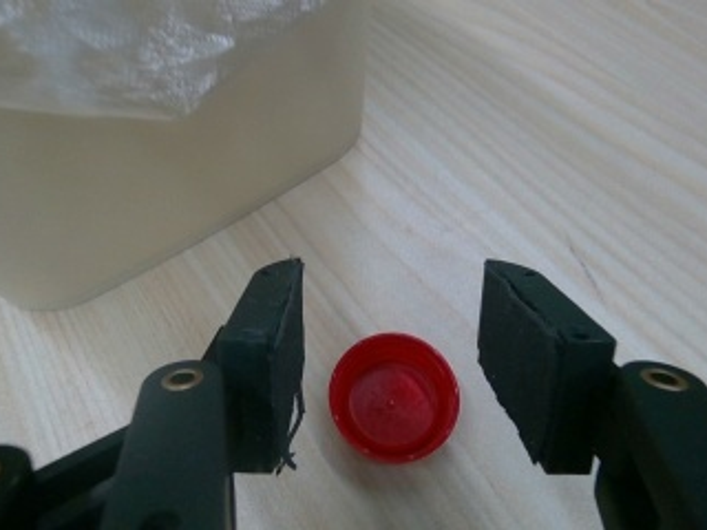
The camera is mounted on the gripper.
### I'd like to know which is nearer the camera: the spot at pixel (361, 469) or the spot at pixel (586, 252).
the spot at pixel (361, 469)

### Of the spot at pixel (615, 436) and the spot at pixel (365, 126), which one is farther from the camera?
the spot at pixel (365, 126)

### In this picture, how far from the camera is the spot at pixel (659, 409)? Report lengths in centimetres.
6 cm

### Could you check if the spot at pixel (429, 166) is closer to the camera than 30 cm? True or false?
true

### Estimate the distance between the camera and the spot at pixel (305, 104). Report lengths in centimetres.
14 cm

